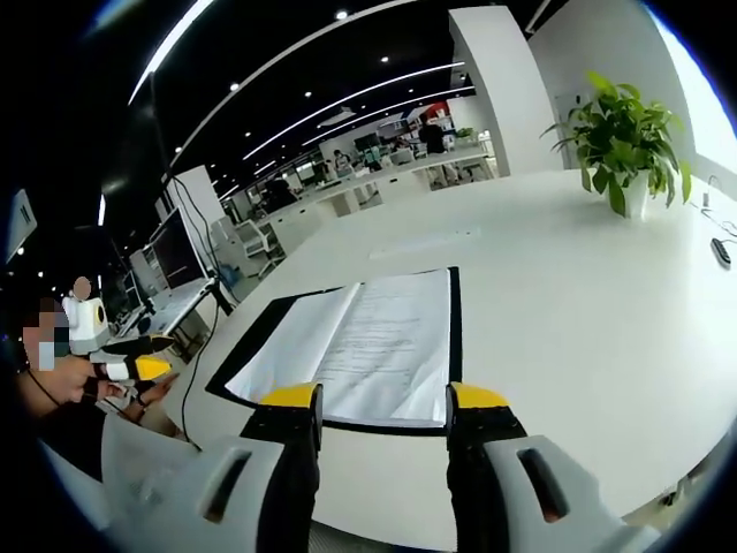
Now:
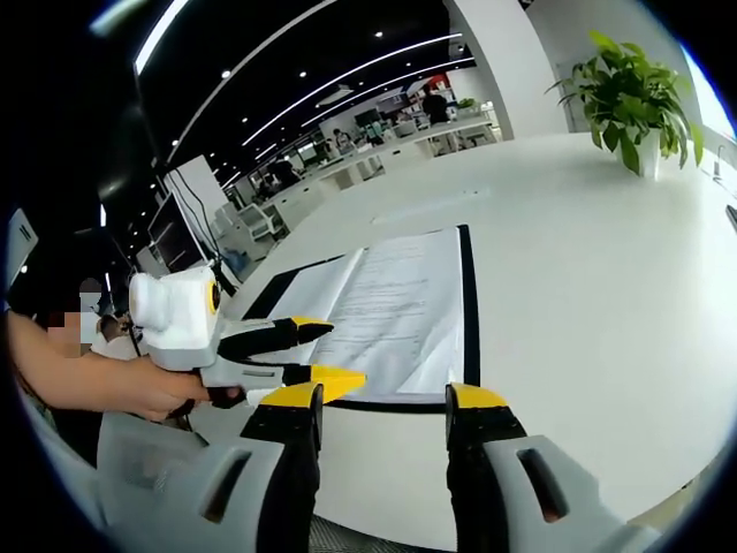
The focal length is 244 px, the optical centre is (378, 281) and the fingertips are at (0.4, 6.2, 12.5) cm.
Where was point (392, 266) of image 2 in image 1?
[387, 304]
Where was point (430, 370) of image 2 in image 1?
[419, 399]
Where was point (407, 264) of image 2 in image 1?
[401, 302]
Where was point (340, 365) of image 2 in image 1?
[339, 392]
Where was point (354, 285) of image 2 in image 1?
[351, 319]
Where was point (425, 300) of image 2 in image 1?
[416, 337]
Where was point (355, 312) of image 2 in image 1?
[352, 345]
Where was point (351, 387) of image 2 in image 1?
[349, 411]
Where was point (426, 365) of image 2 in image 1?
[416, 395]
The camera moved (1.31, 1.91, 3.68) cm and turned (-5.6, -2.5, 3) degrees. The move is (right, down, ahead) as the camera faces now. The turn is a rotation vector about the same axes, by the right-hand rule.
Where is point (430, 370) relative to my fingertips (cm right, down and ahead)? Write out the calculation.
Match in image 1: (419, 399)
Lens distortion: small
Corrected for the turn = (419, 399) rotated by (5.6, 2.5, -3) degrees = (433, 369)
Shift in x = 433 - 430 = 3 px, too small to triangulate
Depth by eye ~ 20.4 cm
Right of the camera ~ 4.7 cm
Down from the camera ~ 7.9 cm
Offset = (right, down, depth) - fingertips = (4.7, 7.9, 20.4) - (0.4, 6.2, 12.5) = (4.3, 1.7, 7.9) cm
If I closed now, would that point be between the fingertips? no
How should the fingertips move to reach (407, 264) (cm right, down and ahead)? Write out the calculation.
Match in image 1: (401, 302)
Lens distortion: small
Corrected for the turn = (401, 302) rotated by (5.6, 2.5, -3) degrees = (412, 277)
Shift in y = 277 - 264 = 13 px
Pixels from centre = 277 - 281 = -4 px
Depth = (focal length * move down - pixels from centre * move ahead) / shift = (244 * 1.91 - (-4) * 3.68) / 13 = (466.04 - (-14.72)) / 13 = 480.76 / 13 = 37.0 cm
Right of the camera = (x - centre x) * depth / focal length = (407 - 378) * 37.0 / 244 = 4.4 cm
Down from the camera = (y - centre y) * depth / focal length = (264 - 281) * 37.0 / 244 = -2.6 cm
Offset = (right, down, depth) - fingertips = (4.4, -2.6, 37.0) - (0.4, 6.2, 12.5) = (4.0, -8.8, 24.5) cm
If I closed now, would that point be between the fingertips? no
